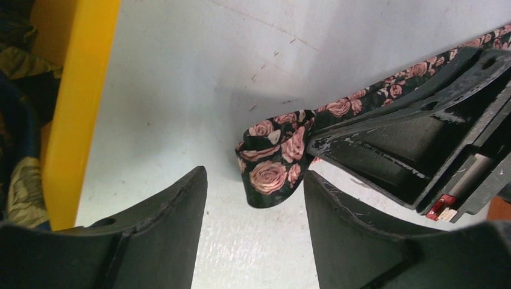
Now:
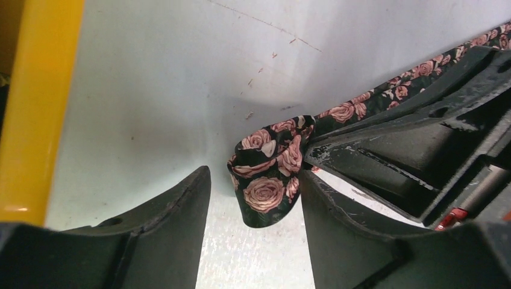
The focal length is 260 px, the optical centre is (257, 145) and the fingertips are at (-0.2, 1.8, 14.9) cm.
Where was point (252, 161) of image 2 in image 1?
[259, 146]
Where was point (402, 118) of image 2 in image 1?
[397, 112]
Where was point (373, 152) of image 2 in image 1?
[370, 144]
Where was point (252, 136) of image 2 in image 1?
[258, 126]
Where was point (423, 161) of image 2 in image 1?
[416, 152]
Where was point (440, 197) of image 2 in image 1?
[431, 185]
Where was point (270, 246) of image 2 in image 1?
[271, 230]
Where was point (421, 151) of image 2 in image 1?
[414, 143]
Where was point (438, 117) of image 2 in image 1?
[428, 110]
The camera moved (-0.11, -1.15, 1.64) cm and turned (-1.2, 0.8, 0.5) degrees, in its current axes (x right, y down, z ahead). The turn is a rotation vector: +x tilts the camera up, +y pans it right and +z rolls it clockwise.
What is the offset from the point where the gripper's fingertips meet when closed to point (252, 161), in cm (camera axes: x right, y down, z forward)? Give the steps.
Match in image 1: (259, 146)
Lens distortion: small
Corrected for the turn = (259, 146) rotated by (1.2, -0.8, -0.5) degrees = (255, 141)
Parallax in y = 141 - 161 = -20 px
Pixels from centre = 141 - 145 = -4 px
Depth = (focal length · move down - pixels from centre · move ahead) / parallax = (260 · (-1.15) - (-4) · 1.64) / (-20) = (-299 - (-6.56)) / (-20) = -292.44 / (-20) = 14.6 cm
Right of the camera = (x - centre x) · depth / focal length = (252 - 257) · 14.6 / 260 = -0.3 cm
Down from the camera = (y - centre y) · depth / focal length = (161 - 145) · 14.6 / 260 = 0.9 cm
From the fingertips = (right, down, depth) - fingertips = (-0.3, 0.9, 14.6) - (-0.2, 1.8, 14.9) = (-0.1, -0.9, -0.3) cm
Would closing now pinch that exact spot? yes
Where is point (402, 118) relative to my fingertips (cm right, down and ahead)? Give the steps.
Match in image 1: (397, 112)
Lens distortion: too large to triangulate
Estimated depth ≈ 14.9 cm
Right of the camera = (x - centre x) · depth / focal length = (402 - 257) · 14.9 / 260 = 8.3 cm
Down from the camera = (y - centre y) · depth / focal length = (118 - 145) · 14.9 / 260 = -1.5 cm
From the fingertips = (right, down, depth) - fingertips = (8.3, -1.5, 14.9) - (-0.2, 1.8, 14.9) = (8.5, -3.3, 0.0) cm
Would closing now pinch that exact spot? no
